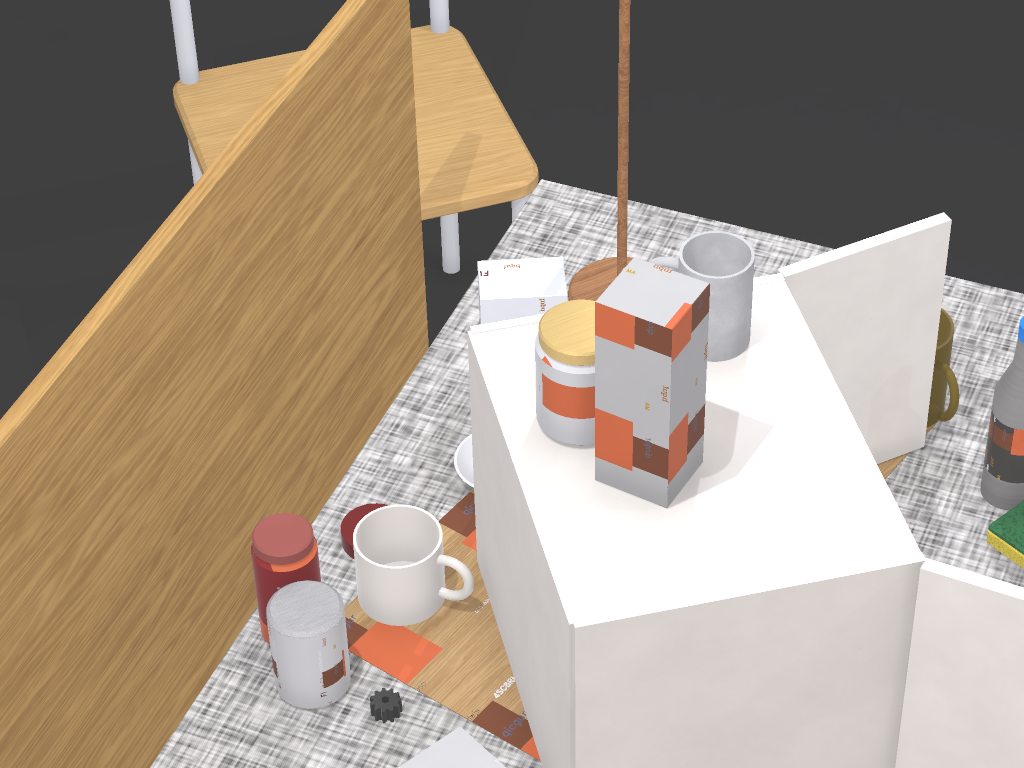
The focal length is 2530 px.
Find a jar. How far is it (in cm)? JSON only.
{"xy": [566, 372], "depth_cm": 219.7}
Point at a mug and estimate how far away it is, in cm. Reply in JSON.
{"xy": [403, 565], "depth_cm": 258.1}
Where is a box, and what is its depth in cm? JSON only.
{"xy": [650, 380], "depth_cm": 211.1}
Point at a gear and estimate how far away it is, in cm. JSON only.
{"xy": [385, 705], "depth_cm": 242.6}
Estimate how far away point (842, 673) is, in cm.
221.9
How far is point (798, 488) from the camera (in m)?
2.21
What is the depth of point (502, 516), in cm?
236.4
